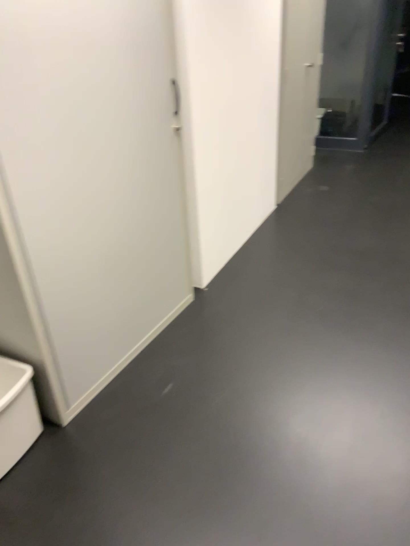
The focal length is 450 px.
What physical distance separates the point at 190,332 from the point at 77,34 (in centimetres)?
140

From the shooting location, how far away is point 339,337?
2.19 m

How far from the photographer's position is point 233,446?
65.9 inches

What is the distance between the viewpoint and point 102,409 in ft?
6.09

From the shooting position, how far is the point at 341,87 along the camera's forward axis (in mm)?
4559

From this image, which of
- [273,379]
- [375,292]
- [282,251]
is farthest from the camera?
[282,251]

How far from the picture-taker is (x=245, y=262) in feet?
9.43

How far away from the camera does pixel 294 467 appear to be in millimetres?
1582

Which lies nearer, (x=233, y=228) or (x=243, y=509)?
(x=243, y=509)

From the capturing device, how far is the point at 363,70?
441cm

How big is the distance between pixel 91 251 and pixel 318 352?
1.13 metres

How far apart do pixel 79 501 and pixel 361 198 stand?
3060 millimetres

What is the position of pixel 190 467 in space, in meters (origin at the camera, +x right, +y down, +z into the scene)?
(-0.05, 0.71, 1.60)

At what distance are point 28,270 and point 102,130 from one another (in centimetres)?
58

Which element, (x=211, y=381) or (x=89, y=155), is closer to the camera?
(x=89, y=155)

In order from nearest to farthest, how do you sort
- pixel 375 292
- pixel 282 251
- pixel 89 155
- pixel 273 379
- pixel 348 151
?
1. pixel 89 155
2. pixel 273 379
3. pixel 375 292
4. pixel 282 251
5. pixel 348 151

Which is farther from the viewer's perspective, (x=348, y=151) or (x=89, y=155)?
(x=348, y=151)

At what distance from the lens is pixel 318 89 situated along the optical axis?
181 inches

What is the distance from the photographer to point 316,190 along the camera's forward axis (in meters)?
3.91

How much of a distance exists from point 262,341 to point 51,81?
56.9 inches

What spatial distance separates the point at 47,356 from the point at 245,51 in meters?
2.14

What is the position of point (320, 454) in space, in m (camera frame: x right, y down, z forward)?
(0.42, 0.67, 1.62)

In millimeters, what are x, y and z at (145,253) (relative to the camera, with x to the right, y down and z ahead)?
(-272, -61, 2078)
